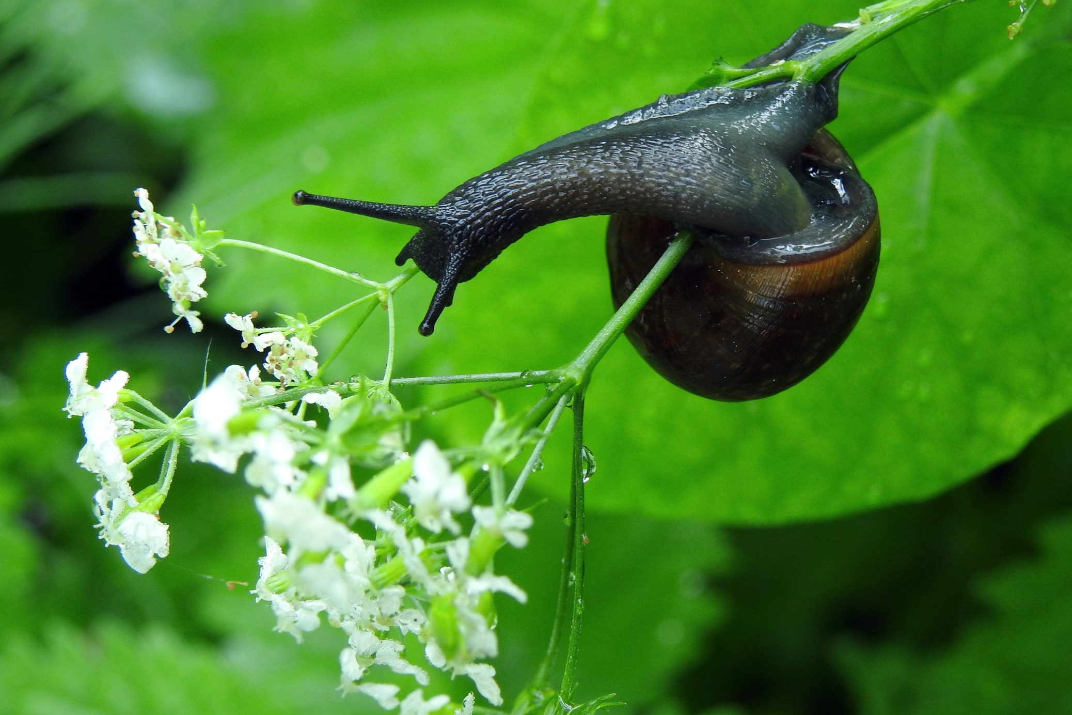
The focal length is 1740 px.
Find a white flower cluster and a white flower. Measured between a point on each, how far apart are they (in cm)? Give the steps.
White flower cluster: pixel (112, 466), depth ≈ 12.3 cm
White flower: pixel (171, 260), depth ≈ 12.7 cm
Difference across the image ≈ 1.5 cm
Depth difference = 12.7 − 12.3 = 0.4 cm
Distance = √(difference across the image² + depth difference²) = √(1.5² + 0.4²) = 1.6 cm
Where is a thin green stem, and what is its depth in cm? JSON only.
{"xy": [577, 549], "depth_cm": 12.5}
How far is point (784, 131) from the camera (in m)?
0.140
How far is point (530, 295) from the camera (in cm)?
17.4
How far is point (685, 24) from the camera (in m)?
0.169
